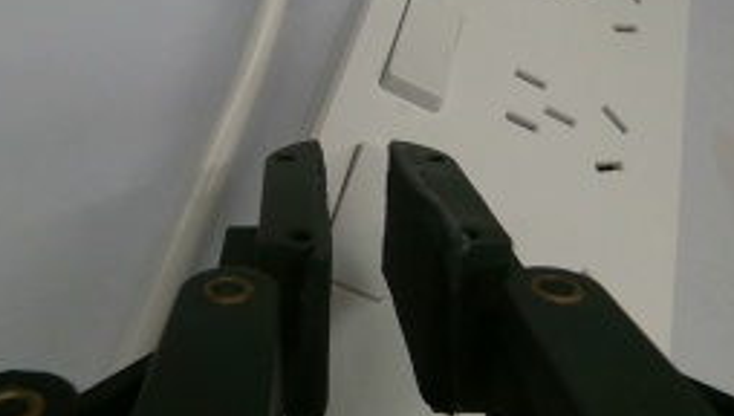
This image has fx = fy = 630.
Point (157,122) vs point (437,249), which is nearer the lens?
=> point (437,249)
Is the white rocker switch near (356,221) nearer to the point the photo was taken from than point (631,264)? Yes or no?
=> yes
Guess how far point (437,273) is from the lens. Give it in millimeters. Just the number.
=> 82
